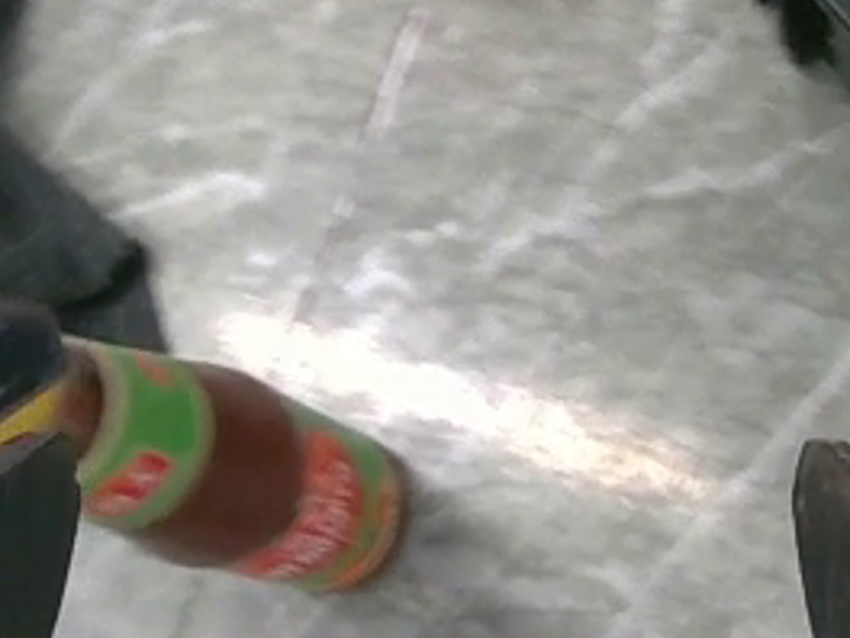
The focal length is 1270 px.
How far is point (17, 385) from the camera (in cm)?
17.0
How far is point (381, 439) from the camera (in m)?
0.42
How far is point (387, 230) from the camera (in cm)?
44.1
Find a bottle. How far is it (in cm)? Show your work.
Position in the image: (201, 462)
Edges: (152, 553), (230, 373)
Span in pixels = sqrt((230 - 152)**2 + (553 - 373)**2) = 196 px
Physical span ~ 4.7 cm
Distance from the camera = focal length * physical span / span in pixels = 1270 * 4.7 / 196 = 30.5 cm
